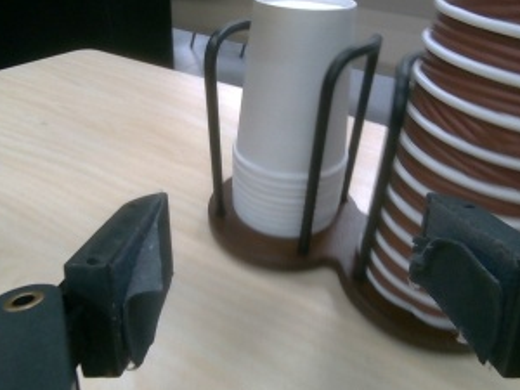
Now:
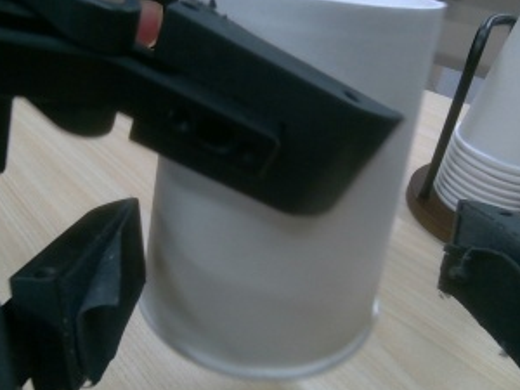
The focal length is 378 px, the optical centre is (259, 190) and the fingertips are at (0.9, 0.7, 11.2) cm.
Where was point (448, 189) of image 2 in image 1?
[241, 206]
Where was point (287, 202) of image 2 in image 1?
out of view
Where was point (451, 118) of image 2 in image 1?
[213, 127]
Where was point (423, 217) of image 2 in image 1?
[222, 237]
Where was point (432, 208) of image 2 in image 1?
[231, 227]
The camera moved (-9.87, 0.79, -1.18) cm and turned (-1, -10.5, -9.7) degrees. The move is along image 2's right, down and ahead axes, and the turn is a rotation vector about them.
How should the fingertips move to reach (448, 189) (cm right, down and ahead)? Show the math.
In image 1: (241, 206)
Lens distortion: small
Corrected for the turn = (241, 206) rotated by (1, 10.5, 9.7) degrees = (308, 202)
Parallax in x = 308 - 448 = -140 px
Pixels from centre = 308 - 259 = 49 px
Depth = (focal length * move right - pixels from centre * move ahead) / parallax = (378 * (-9.87) - 49 * (-1.18)) / (-140) = (-3730.86 - (-57.82)) / (-140) = -3673.04 / (-140) = 26.2 cm
Right of the camera = (x - centre x) * depth / focal length = (448 - 259) * 26.2 / 378 = 13.1 cm
Down from the camera = (y - centre y) * depth / focal length = (189 - 190) * 26.2 / 378 = -0.1 cm
From the fingertips = (right, down, depth) - fingertips = (13.1, -0.1, 26.2) - (0.9, 0.7, 11.2) = (12.2, -0.8, 15.0) cm
Between the fingers? no
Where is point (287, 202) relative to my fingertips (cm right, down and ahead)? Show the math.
In image 1: out of view, so can't triangulate
Depth ~ 7.8 cm
Right of the camera = (x - centre x) * depth / focal length = (287 - 259) * 7.8 / 378 = 0.6 cm
Down from the camera = (y - centre y) * depth / focal length = (202 - 190) * 7.8 / 378 = 0.2 cm
From the fingertips = (right, down, depth) - fingertips = (0.6, 0.2, 7.8) - (0.9, 0.7, 11.2) = (-0.3, -0.5, -3.4) cm
Between the fingers? maybe
